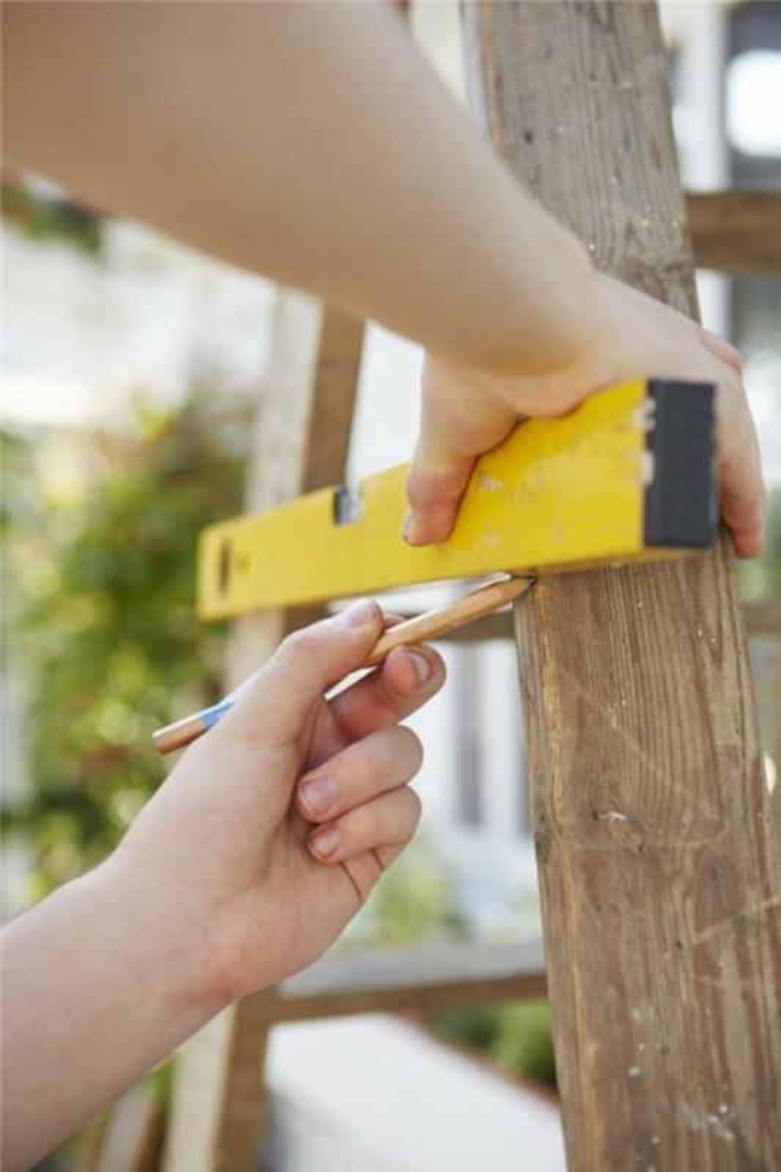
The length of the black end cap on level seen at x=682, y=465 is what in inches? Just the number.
1.9
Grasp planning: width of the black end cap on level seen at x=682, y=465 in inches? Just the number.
0.7
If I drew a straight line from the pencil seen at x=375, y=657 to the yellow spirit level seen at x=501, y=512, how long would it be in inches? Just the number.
4.5
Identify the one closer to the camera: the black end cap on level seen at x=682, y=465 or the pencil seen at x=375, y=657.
black end cap on level
